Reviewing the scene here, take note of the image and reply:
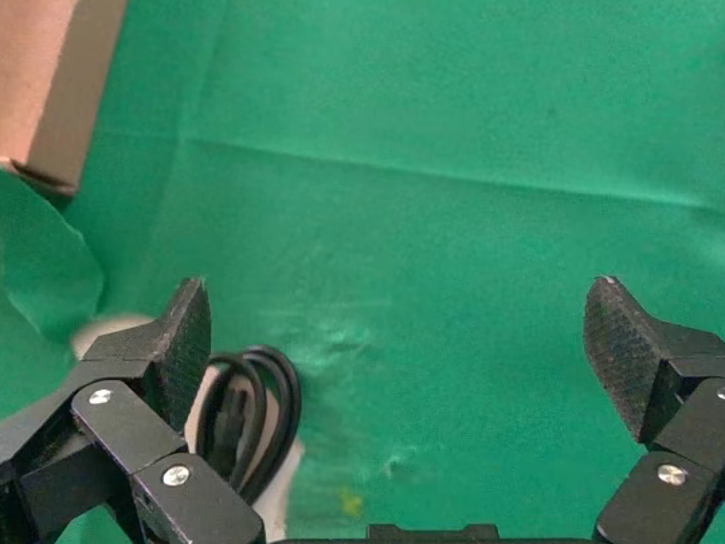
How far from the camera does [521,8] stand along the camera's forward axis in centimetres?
33.4

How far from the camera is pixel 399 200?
1.086 feet

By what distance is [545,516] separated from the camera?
0.955 feet

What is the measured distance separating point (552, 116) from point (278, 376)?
0.683 ft

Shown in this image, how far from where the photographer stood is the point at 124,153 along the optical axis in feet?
1.214

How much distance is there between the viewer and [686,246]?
299 mm

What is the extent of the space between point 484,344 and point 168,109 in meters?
0.242

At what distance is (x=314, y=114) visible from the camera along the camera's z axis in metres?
0.349

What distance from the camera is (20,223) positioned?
335 millimetres

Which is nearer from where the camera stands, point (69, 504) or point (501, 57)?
point (69, 504)

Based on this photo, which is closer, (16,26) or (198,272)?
(198,272)

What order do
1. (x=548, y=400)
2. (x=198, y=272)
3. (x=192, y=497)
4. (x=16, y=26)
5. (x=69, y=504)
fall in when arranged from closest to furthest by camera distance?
(x=192, y=497), (x=69, y=504), (x=548, y=400), (x=198, y=272), (x=16, y=26)

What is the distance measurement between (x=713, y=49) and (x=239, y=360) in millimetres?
307

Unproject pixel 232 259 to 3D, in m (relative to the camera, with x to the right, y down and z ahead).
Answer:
(-0.076, -0.007, 0.345)

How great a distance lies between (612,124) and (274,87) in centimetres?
19.7

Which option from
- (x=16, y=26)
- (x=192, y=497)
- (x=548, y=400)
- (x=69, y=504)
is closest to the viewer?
(x=192, y=497)

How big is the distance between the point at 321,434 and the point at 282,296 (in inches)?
3.14

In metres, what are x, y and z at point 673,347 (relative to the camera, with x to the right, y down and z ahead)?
(0.064, 0.016, 0.121)

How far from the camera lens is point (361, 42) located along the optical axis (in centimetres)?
35.0

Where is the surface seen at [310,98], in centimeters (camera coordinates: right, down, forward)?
(-3.1, -10.5, 35.1)

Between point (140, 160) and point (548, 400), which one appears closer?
point (548, 400)

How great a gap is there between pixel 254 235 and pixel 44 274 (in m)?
0.127

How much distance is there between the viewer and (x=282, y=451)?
1.031 ft
